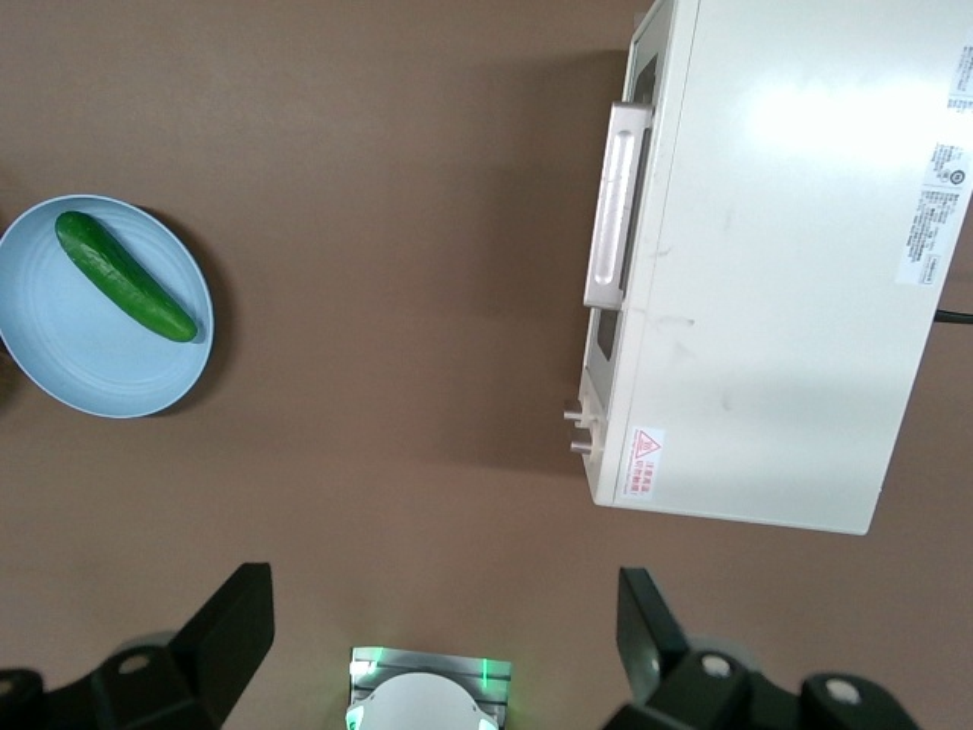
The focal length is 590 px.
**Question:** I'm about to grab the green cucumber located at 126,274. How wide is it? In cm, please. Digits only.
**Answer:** 4.3

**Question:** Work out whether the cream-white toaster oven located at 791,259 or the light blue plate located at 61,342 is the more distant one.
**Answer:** light blue plate

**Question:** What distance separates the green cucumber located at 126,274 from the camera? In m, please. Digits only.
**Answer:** 0.563

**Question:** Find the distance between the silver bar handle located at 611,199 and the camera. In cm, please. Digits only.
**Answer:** 38.8

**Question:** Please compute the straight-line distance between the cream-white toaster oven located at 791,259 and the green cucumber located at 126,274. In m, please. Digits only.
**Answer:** 0.579

